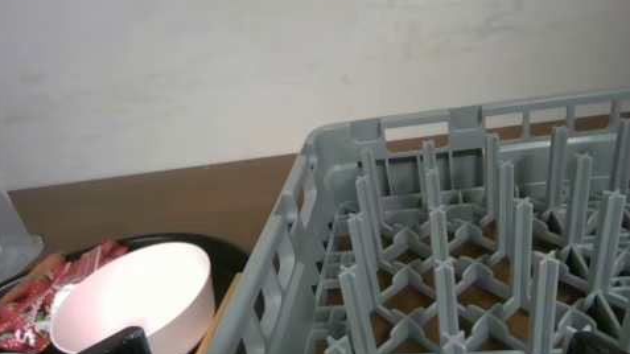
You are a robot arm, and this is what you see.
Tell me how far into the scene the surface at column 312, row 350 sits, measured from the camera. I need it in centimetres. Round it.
I'd estimate 29 cm.
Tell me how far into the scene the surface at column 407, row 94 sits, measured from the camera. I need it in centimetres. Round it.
I'd estimate 59 cm.
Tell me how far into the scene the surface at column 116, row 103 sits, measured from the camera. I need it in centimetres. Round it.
I'd estimate 67 cm.
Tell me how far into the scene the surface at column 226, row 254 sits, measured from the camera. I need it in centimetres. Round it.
I'd estimate 42 cm.
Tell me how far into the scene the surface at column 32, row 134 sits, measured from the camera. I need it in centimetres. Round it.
I'd estimate 71 cm.
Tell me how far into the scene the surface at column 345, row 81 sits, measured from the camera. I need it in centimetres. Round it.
I'd estimate 59 cm.
